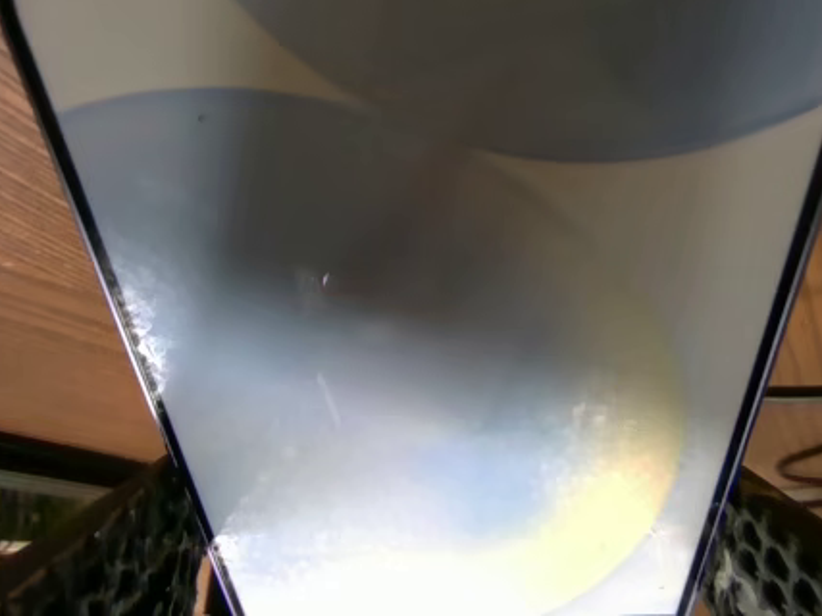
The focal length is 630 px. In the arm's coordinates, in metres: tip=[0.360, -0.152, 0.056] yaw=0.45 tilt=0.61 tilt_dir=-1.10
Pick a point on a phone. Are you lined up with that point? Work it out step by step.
Phone: at (445, 145)
Going straight down, the gripper lands at: (459, 491)
Gap right in the image: about -0.002 m
Gap up in the image: about 0.053 m
Image right, in the arm's axes = (cos(yaw), sin(yaw)) = (cos(0.45), sin(0.45)) = (0.900, 0.435)
Image up, in the arm's axes = (-sin(yaw), cos(yaw)) = (-0.435, 0.900)
Move = gap right * image right + gap up * image up = -0.002 * (0.900, 0.435) + 0.053 * (-0.435, 0.900) = (-0.025, 0.047) m
New position = tip + move = (0.360, -0.152) + (-0.025, 0.047) = (0.335, -0.105) m
Length of the move = sqrt((-0.025)^2 + 0.047^2) = 0.053 m
Lined up (within 0.02 m)? 0.053 >= 0.02, so no
